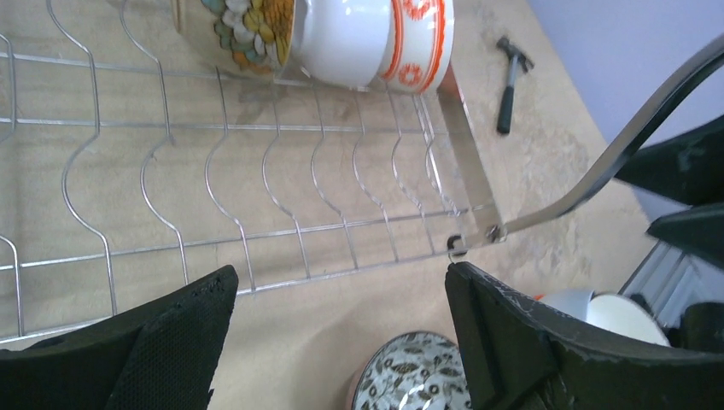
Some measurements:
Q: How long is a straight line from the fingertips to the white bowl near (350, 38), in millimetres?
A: approximately 178 mm
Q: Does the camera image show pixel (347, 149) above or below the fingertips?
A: above
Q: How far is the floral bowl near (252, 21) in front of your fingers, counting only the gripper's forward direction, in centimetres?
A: approximately 14.4 cm
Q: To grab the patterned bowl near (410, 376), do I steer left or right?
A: right
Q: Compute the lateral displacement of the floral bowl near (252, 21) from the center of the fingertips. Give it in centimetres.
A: left: 6.0 cm
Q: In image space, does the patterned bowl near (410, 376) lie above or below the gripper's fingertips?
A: below
